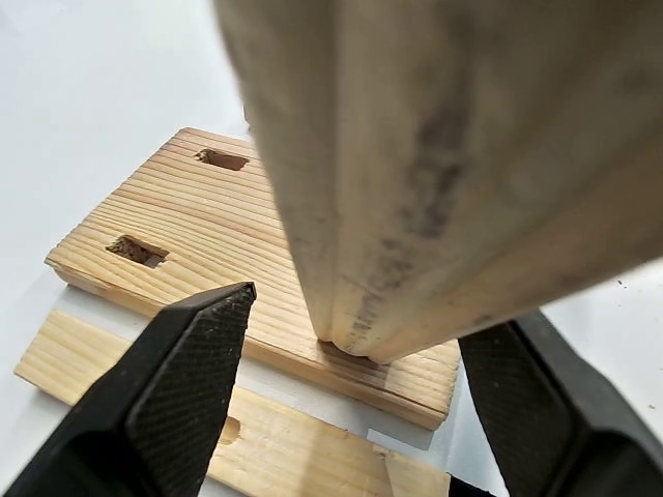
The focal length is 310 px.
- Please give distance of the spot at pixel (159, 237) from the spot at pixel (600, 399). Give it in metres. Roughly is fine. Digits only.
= 0.19
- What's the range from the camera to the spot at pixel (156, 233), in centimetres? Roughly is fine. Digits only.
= 17
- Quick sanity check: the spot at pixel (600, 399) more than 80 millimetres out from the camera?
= No.
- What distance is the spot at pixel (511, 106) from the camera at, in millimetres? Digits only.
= 34
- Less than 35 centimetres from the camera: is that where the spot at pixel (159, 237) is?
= Yes.
